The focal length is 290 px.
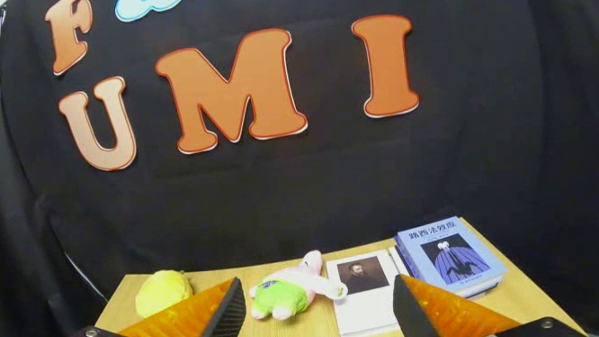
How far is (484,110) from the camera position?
730mm

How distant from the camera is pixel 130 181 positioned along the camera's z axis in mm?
797

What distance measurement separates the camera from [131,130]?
2.417 feet

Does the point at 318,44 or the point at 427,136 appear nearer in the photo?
the point at 318,44

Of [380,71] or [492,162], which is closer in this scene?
[380,71]

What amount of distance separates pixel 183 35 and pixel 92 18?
34.9 cm

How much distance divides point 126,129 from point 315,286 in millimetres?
683

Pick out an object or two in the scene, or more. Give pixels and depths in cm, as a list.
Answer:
- portrait [366, 301]: 54.9 cm

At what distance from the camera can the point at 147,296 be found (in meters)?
0.59

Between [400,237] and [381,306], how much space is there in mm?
192

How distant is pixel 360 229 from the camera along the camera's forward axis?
0.87 m

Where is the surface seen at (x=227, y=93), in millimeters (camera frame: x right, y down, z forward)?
(-184, -215, 706)

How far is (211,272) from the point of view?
2.627ft

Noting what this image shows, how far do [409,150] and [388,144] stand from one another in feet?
0.22

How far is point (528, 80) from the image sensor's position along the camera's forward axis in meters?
0.69

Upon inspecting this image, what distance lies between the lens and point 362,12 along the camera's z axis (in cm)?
63.4

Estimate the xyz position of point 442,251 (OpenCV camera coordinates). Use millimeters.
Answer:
(298, 205, 551)
